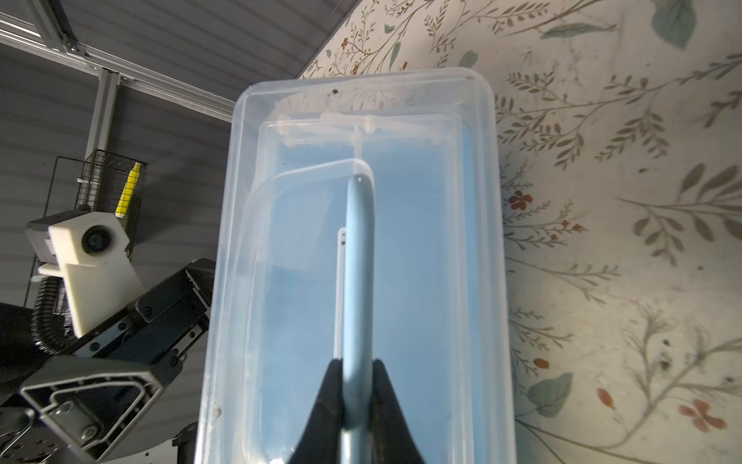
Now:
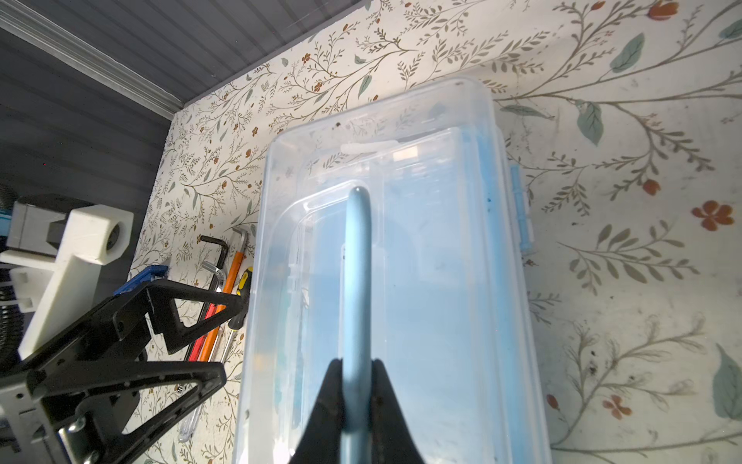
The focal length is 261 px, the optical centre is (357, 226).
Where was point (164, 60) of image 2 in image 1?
[244, 82]
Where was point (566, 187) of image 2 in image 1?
[632, 121]
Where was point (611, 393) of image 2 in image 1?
[692, 396]
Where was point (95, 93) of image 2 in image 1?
[206, 124]
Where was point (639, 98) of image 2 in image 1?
out of view
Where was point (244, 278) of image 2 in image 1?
hidden
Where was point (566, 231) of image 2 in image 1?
[629, 183]
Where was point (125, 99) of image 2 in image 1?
[226, 123]
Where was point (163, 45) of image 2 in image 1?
[240, 71]
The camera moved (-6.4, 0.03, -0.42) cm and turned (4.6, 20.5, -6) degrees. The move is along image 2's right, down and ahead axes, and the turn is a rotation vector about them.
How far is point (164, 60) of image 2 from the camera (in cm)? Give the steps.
Same point in image 1: (244, 82)
Lens distortion: small, but non-square pixels can throw off triangulation
Estimated depth ~ 60.2 cm
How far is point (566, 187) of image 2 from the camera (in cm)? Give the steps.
Same point in image 1: (632, 121)
Lens distortion: small
Corrected for the turn = (632, 121) rotated by (-4.6, -20.5, 6) degrees = (487, 184)
Shift in x = 487 - 566 = -79 px
Pixels from centre = 487 - 357 = 130 px
Depth = (focal length * move right - pixels from centre * move ahead) / shift = (261 * (-6.4) - 130 * (-0.42)) / (-79) = (-1670.4 - (-54.6)) / (-79) = -1615.8 / (-79) = 20.5 cm
